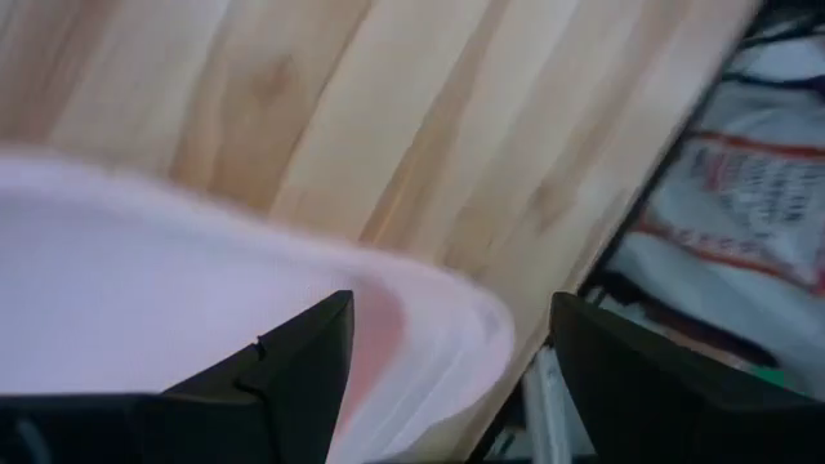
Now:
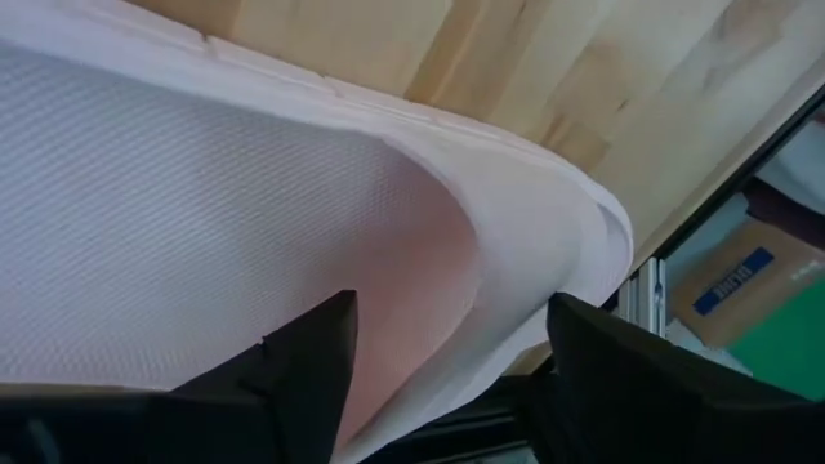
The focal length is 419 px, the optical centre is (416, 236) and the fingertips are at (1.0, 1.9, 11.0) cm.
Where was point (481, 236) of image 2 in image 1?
[408, 322]
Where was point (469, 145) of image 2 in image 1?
[404, 267]
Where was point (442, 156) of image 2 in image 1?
[390, 276]
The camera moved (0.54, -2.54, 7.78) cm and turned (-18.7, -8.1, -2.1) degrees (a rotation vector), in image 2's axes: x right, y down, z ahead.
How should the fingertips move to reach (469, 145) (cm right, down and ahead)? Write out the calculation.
In image 1: (404, 267)
Lens distortion: small, but the parallax is too slight for a reliable depth
Depth by eye ~ 9.9 cm
Right of the camera = (x - centre x) * depth / focal length = (469 - 416) * 9.9 / 419 = 1.3 cm
Down from the camera = (y - centre y) * depth / focal length = (145 - 236) * 9.9 / 419 = -2.2 cm
From the fingertips = (right, down, depth) - fingertips = (1.3, -2.2, 9.9) - (1.0, 1.9, 11.0) = (0.3, -4.1, -1.1) cm
Between the fingers? no
